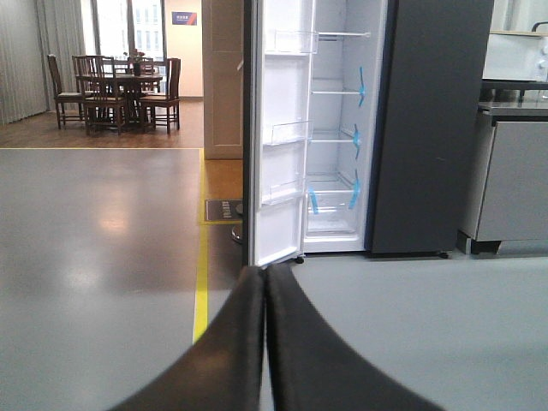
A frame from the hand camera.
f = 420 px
Which one's nearer, the spot at 62,243 or the spot at 161,281? -> spot at 161,281
Which one's nearer, the spot at 193,181 or the grey counter at 514,170? -> grey counter at 514,170
Which one's nearer, the spot at 408,123 or the spot at 342,177? -> spot at 408,123
Which one's nearer, the spot at 497,74 or the spot at 325,303? -> spot at 325,303
What is the distance between the spot at 325,303 and the grey counter at 514,170, measured point to point? [m] No need to be exact. Number only. -> 1.2
What is the Euclidean distance between the spot at 408,123 and the spot at 193,181? [m] No need to be exact. Number only. -> 2.1
